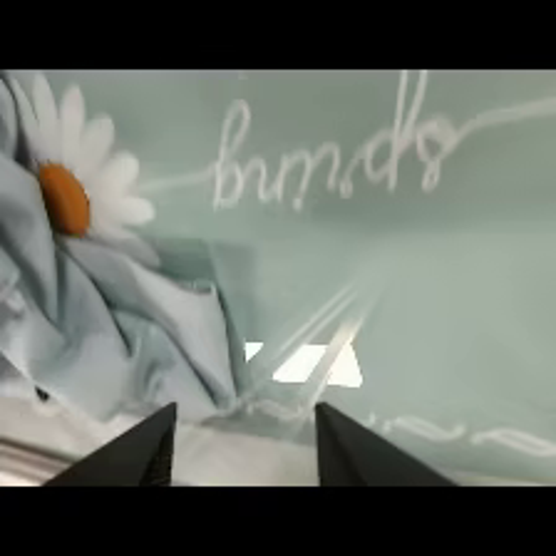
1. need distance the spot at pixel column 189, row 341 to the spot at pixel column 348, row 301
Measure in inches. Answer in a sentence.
Going straight from the spot at pixel column 189, row 341 to the spot at pixel column 348, row 301 covers 3.8 inches.
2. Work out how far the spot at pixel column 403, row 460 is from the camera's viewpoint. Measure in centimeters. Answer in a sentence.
The camera sees the spot at pixel column 403, row 460 at a depth of 14.7 centimeters.
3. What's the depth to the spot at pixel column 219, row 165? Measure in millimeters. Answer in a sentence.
The spot at pixel column 219, row 165 sits 234 millimeters from the camera.
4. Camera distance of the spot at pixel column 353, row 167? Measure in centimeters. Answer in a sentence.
The distance between the lens and the spot at pixel column 353, row 167 is 20.2 centimeters.
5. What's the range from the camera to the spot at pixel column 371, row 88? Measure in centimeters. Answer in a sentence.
The spot at pixel column 371, row 88 appears at a camera distance of 18.5 centimeters.
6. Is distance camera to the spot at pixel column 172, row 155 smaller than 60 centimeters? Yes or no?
Yes
